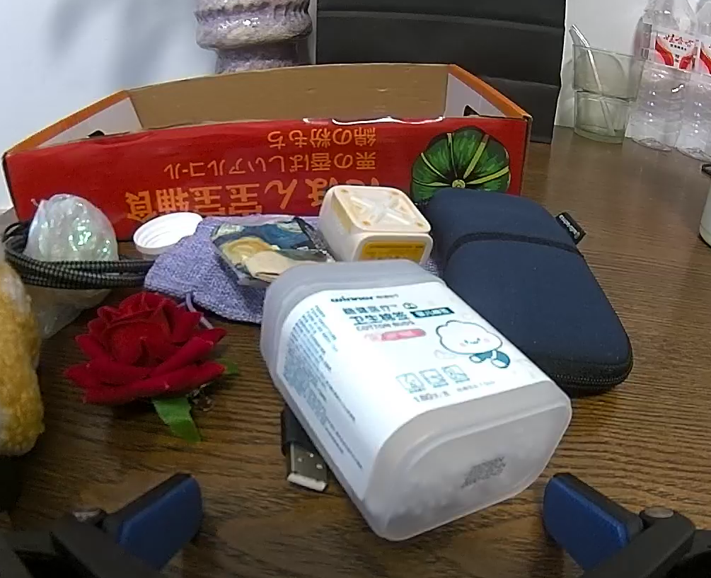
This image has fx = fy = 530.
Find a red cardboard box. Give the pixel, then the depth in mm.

(268, 165), 288 millimeters

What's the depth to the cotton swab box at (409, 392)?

120 millimeters

